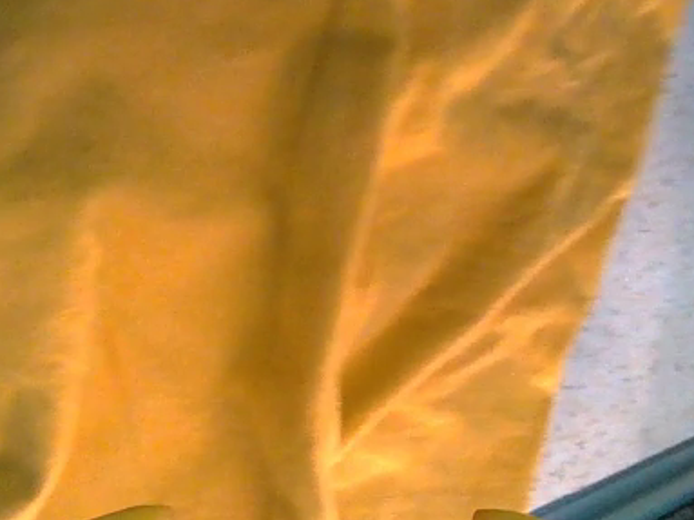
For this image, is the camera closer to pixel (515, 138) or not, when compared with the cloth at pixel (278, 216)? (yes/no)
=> no
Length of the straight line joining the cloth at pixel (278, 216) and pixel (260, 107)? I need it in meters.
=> 0.026 meters
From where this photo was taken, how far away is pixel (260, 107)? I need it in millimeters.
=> 162 millimeters
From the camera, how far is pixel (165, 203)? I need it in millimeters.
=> 156 millimeters
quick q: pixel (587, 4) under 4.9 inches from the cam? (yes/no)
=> no
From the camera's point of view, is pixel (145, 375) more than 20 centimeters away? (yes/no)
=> no
